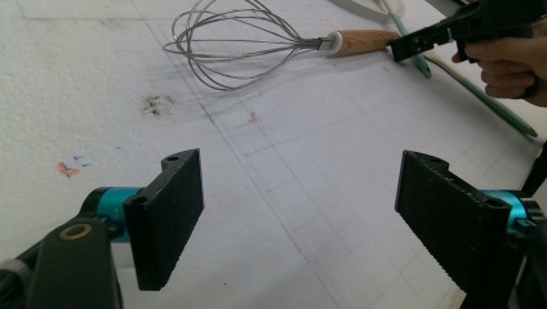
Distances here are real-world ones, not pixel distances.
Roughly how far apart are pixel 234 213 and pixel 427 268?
0.379ft

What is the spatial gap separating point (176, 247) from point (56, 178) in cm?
7.5

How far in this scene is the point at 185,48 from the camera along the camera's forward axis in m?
0.19

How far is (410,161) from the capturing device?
3.75 inches

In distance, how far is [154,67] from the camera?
0.17 metres

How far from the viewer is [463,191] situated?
71 mm

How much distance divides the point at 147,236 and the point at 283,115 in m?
0.14

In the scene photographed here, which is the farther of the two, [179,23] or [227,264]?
[179,23]

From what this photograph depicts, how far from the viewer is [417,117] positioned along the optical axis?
0.26m

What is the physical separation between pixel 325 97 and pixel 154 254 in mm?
186

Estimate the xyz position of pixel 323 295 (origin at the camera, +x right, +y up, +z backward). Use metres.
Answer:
(0.022, -0.064, -0.126)

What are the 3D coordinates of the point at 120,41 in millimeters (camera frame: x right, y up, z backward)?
(-94, 69, -171)

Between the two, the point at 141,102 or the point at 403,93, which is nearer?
the point at 141,102

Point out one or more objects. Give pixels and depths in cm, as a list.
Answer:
- whisk (252, 41): 22.9 cm

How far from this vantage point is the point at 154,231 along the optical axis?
0.06 m

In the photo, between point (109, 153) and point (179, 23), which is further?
point (179, 23)

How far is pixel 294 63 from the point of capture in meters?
0.23

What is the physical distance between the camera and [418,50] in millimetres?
298
